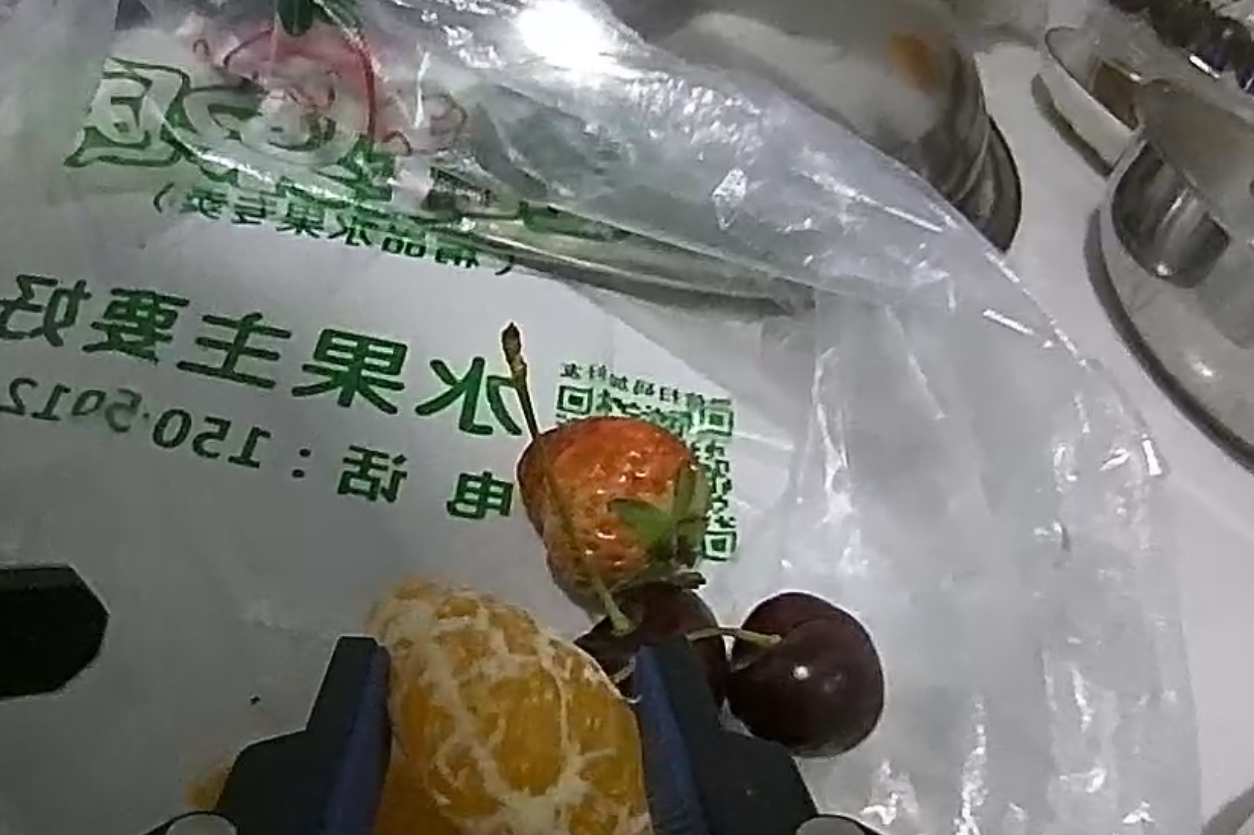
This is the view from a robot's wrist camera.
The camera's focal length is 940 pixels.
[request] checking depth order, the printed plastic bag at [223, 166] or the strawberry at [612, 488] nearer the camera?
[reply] the strawberry
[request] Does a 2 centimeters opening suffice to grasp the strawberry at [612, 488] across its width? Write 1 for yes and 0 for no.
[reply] 0
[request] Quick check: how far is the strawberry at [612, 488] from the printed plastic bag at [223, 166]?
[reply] roughly 0.14 meters
